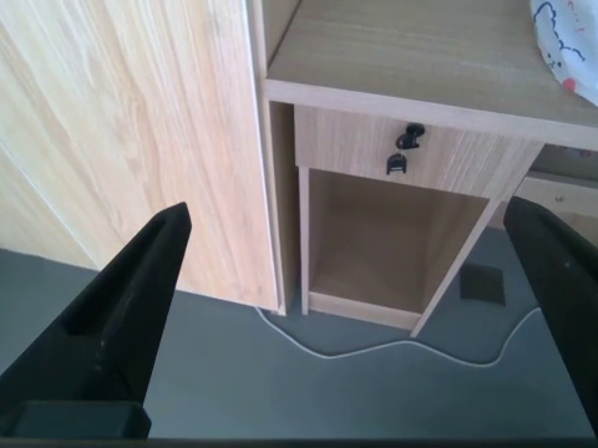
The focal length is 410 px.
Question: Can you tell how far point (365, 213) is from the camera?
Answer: 103.5 cm.

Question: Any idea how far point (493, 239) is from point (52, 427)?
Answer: roughly 125.2 cm

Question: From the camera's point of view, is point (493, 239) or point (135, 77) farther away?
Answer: The farther one is point (493, 239).

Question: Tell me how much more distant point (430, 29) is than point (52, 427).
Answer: I'd say 44.6 cm.

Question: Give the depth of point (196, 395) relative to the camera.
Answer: It's about 88.9 cm away.

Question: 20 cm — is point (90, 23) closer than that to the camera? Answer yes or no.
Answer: No.

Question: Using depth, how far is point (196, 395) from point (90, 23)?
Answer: Just about 74.1 cm.

